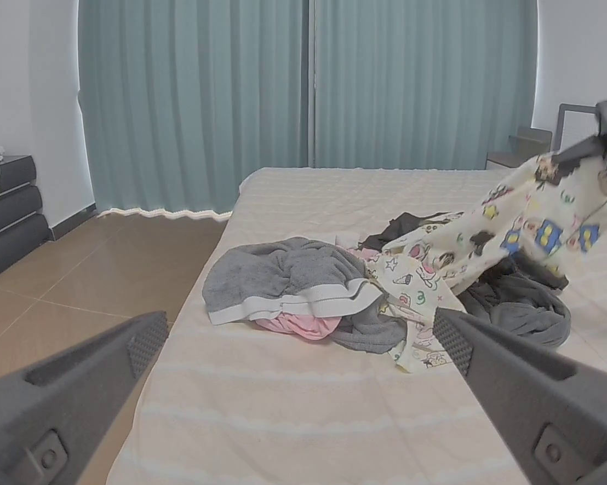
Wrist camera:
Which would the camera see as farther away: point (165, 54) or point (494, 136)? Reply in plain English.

Ranking point (165, 54) and point (494, 136) by depth, the farther comes out as point (494, 136).

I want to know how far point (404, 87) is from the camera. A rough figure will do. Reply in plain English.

The distance between the lens and point (404, 87) is 1.6 m.

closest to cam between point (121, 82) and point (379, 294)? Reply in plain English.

Of point (121, 82) and point (379, 294), the shallower in depth is point (379, 294).

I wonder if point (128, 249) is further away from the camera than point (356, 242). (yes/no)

yes

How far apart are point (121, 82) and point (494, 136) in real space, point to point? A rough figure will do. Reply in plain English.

As the crow flies, point (121, 82) to point (494, 136) is 2.7 m.

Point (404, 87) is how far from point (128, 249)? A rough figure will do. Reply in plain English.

Measured point to point, point (128, 249) and point (404, 87) are 1.9 m apart.

